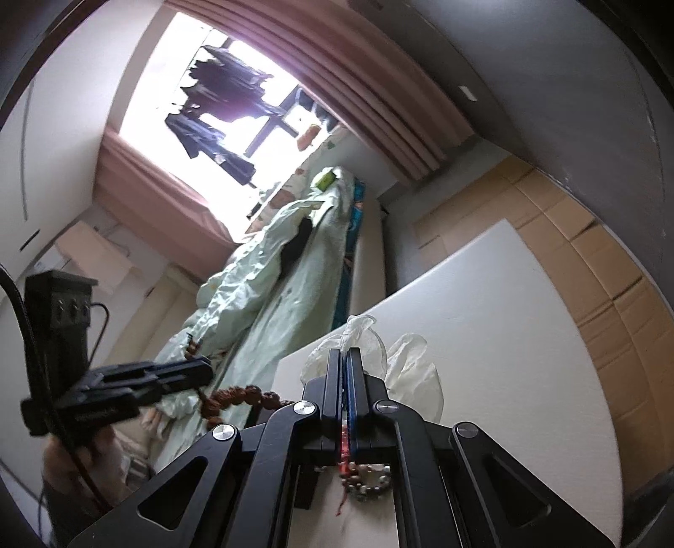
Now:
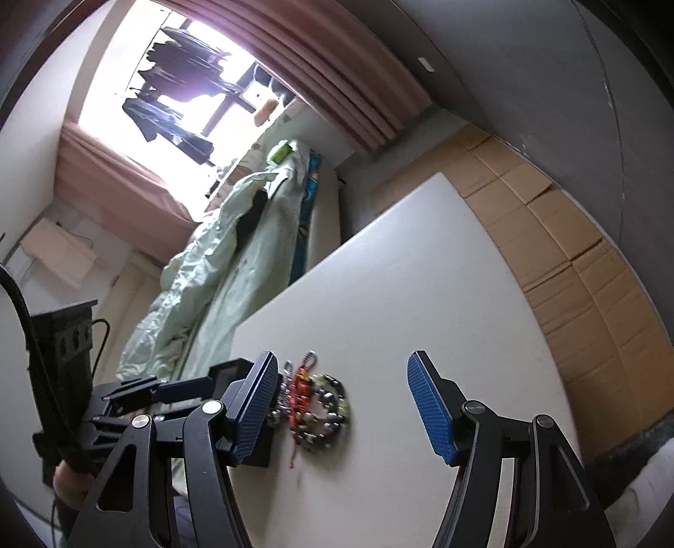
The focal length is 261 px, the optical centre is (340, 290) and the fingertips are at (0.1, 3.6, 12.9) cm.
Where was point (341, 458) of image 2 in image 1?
[394, 510]
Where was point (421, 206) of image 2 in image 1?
[487, 252]
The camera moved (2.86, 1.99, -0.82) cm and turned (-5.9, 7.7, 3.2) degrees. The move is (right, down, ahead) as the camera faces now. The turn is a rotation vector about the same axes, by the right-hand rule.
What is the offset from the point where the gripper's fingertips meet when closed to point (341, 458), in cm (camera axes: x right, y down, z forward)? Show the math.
In image 1: (394, 510)
Lens distortion: too large to triangulate
Estimated depth ≈ 17.1 cm
Right of the camera ≈ 0.1 cm
Down from the camera ≈ 13.0 cm
From the fingertips = (right, down, depth) - fingertips = (0.1, 13.0, 17.1) - (0.1, 3.6, 12.9) = (0.0, 9.4, 4.2) cm
Between the fingers? no
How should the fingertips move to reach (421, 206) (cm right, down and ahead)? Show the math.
In image 1: (487, 252)
Lens distortion: too large to triangulate
Estimated depth ≈ 24.5 cm
Right of the camera ≈ 8.2 cm
Down from the camera ≈ -8.5 cm
From the fingertips = (right, down, depth) - fingertips = (8.2, -8.5, 24.5) - (0.1, 3.6, 12.9) = (8.1, -12.1, 11.6) cm
Between the fingers? no
